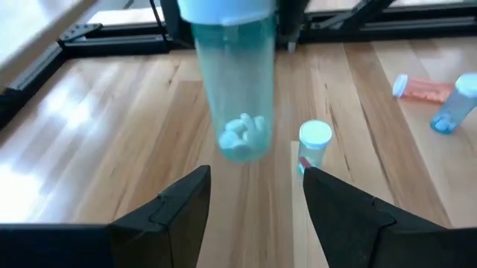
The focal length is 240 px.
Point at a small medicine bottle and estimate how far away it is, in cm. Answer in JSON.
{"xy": [315, 129], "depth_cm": 20.4}
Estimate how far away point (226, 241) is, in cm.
21.4
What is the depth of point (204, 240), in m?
0.22
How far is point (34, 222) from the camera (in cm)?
24.7
